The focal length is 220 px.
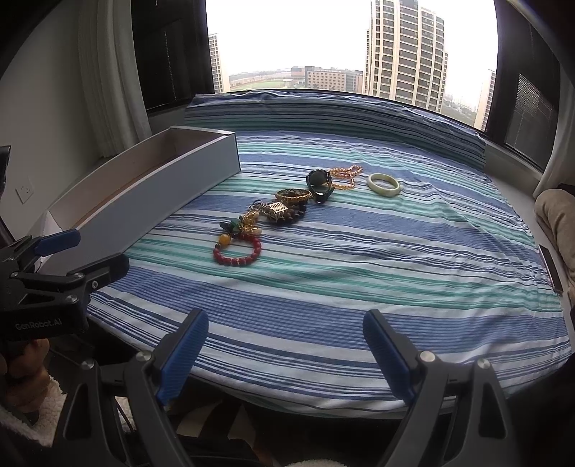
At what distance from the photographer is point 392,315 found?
24.6 centimetres

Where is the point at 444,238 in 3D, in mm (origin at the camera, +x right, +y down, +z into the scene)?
(297, -16, 332)

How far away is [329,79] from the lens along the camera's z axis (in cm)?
69.7

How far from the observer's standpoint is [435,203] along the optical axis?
394 millimetres

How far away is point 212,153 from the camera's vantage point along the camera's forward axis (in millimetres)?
411

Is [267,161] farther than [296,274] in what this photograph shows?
Yes

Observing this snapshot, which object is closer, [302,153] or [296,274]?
[296,274]

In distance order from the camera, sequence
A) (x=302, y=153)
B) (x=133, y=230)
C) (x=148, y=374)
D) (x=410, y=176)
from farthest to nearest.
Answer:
1. (x=302, y=153)
2. (x=410, y=176)
3. (x=133, y=230)
4. (x=148, y=374)

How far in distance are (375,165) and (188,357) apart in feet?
1.890

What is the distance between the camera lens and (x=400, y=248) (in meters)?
0.320

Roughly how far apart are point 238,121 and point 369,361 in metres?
0.825

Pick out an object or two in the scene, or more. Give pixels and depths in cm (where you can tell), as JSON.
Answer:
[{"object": "striped bed", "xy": [359, 287], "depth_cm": 27.8}, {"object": "red bead bracelet", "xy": [237, 252]}]

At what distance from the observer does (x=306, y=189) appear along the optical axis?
17.16 inches

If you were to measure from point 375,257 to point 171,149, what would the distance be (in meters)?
0.664

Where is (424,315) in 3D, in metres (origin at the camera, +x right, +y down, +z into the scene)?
(0.185, 0.090, 0.240)

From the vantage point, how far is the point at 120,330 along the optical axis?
0.233 meters

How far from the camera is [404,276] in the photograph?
0.285m

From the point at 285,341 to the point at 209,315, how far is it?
101mm
